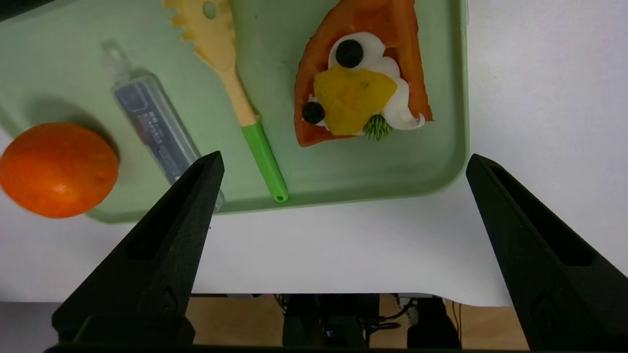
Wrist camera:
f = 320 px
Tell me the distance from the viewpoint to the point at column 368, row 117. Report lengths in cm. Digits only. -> 16.5
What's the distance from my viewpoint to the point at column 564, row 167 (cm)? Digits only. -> 21.5
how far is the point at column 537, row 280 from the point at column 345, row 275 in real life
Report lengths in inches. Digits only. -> 10.7
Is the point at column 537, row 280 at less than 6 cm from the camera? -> no
